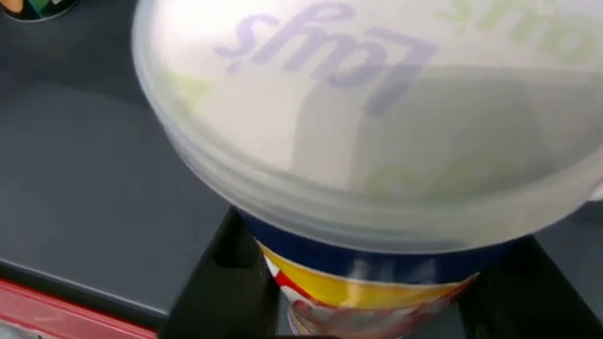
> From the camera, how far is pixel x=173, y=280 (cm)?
Approx. 23.2 centimetres.
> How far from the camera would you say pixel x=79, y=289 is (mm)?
Approx. 233 millimetres.
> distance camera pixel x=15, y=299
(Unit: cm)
Approx. 24.0 centimetres.
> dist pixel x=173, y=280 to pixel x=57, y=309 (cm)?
Approx. 6.8 centimetres.
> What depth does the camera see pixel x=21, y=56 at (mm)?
Approx. 336 millimetres.
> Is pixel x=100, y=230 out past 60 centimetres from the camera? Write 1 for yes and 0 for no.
0
